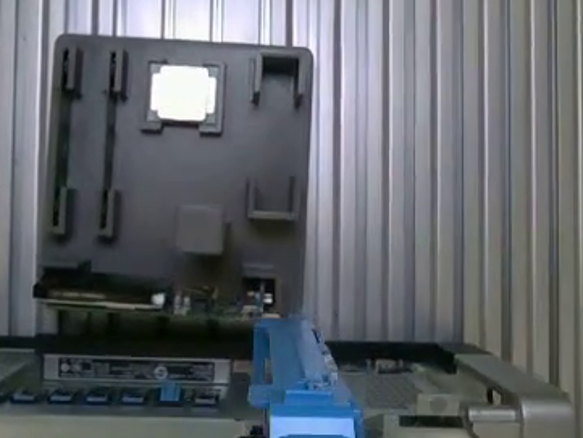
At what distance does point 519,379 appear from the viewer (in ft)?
1.287

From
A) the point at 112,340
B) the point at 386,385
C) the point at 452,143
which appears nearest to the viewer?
the point at 386,385

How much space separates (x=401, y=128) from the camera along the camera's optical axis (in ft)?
1.707

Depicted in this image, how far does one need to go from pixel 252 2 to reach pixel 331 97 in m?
0.101

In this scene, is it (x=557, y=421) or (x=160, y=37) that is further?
(x=160, y=37)

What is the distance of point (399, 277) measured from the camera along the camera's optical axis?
51.8cm

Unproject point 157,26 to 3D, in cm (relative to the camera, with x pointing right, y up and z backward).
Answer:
(-10.8, 15.5, -50.5)

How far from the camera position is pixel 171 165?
496mm

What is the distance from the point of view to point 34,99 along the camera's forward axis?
0.495m

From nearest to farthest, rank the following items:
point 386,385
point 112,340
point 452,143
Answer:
point 386,385 < point 112,340 < point 452,143

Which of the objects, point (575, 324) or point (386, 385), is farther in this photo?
point (575, 324)

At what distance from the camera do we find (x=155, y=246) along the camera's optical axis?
0.491 meters

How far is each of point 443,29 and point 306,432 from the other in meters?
0.473

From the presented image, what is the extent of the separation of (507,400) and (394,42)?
29.4 centimetres

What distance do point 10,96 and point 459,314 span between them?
0.401 m

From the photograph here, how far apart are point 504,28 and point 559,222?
0.167 metres

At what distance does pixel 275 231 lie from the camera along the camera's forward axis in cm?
50.1

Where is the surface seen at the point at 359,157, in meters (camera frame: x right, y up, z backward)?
(0.055, 0.050, -0.521)

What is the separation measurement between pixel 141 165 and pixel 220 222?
15.6 cm

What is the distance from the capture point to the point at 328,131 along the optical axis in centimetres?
51.6

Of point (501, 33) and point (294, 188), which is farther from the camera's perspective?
point (501, 33)

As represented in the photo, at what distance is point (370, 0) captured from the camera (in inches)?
20.57

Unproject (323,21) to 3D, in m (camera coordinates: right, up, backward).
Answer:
(0.026, 0.161, -0.519)
